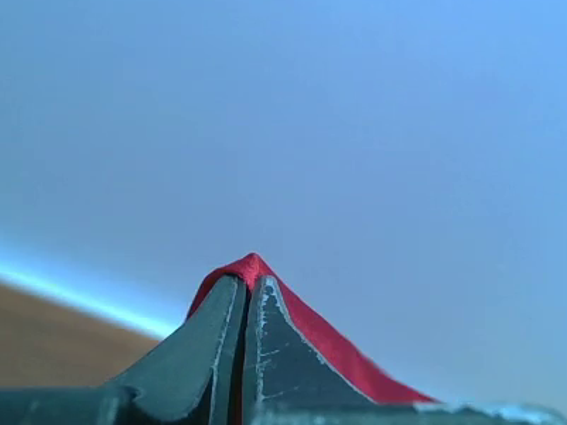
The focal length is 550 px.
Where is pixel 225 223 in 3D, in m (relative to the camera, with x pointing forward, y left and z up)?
(0.634, 0.067, -0.013)

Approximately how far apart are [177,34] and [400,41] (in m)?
0.200

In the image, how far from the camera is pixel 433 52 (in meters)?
0.487

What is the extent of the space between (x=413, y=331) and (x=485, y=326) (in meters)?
0.092

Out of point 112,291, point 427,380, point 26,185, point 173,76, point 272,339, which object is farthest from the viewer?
point 427,380

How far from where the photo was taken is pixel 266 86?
520 mm

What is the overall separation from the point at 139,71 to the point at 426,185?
1.024ft

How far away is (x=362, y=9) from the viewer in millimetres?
467

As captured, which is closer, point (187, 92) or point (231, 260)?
point (187, 92)

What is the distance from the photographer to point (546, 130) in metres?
0.529

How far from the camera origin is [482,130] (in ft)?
1.751

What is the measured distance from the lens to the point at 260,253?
66.0 centimetres

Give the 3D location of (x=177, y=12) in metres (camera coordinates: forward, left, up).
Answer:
(0.479, 0.093, 0.177)

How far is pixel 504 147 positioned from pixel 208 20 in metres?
0.310

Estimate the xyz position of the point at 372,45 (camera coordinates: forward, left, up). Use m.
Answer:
(0.487, -0.079, 0.149)

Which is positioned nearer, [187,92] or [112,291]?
[187,92]

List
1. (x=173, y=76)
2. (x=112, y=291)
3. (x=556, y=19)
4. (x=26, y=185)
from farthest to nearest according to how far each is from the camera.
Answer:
(x=112, y=291) → (x=26, y=185) → (x=173, y=76) → (x=556, y=19)

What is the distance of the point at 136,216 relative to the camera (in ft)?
2.091

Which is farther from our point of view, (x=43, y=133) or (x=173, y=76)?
(x=43, y=133)

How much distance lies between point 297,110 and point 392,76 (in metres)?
0.095

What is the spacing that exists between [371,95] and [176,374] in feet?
1.530

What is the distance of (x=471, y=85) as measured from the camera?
1.657 ft

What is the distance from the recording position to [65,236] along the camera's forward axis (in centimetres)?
66.6
